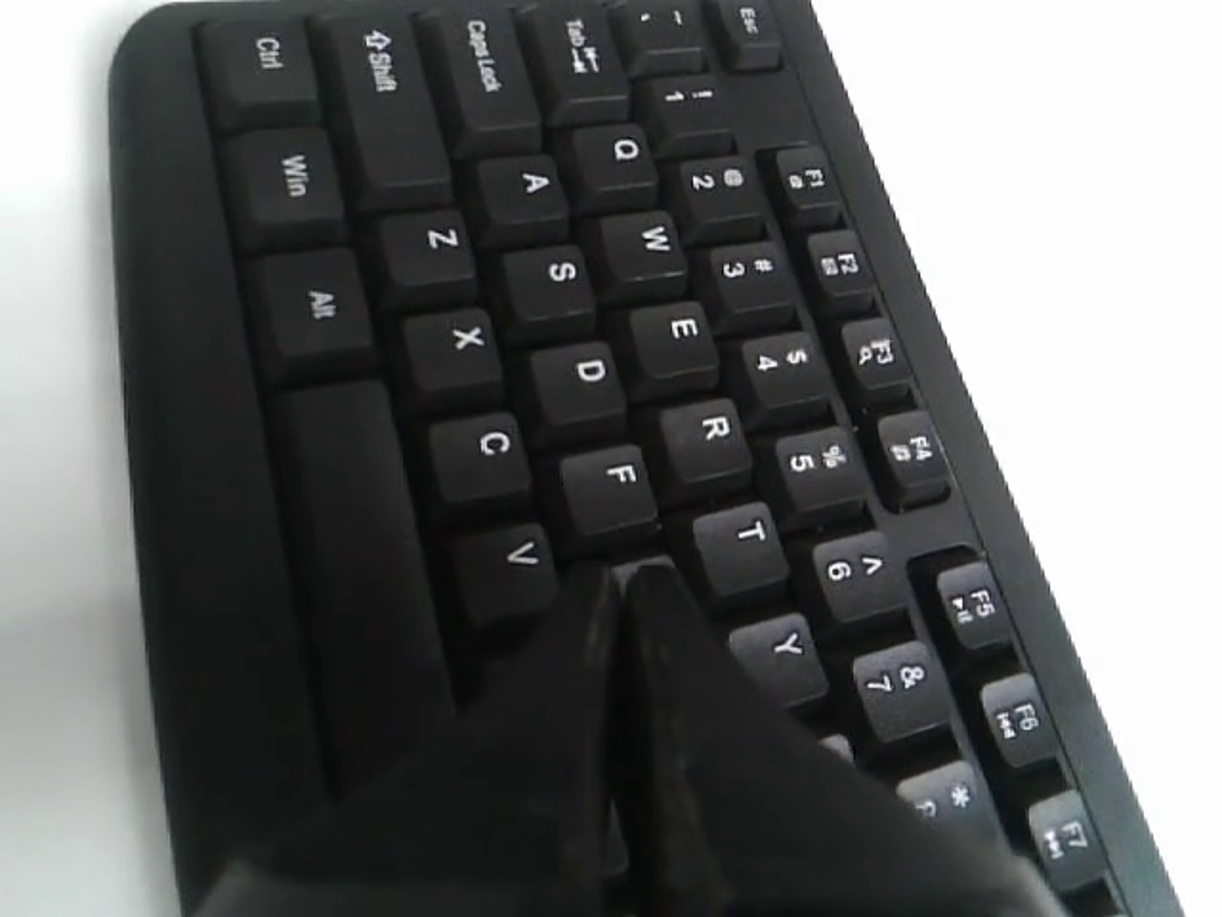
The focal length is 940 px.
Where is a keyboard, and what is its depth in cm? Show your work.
Position in the image: (556, 287)
Edges: (130, 458), (991, 458)
Size in the image = 991 - 130 = 861 px
Actual size ≈ 14.8 cm
Depth = focal length * actual size / size in the image = 940 * 14.8 / 861 = 16.2 cm
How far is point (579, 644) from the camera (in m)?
0.093
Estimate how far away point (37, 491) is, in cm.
14.9
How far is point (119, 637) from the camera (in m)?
0.145
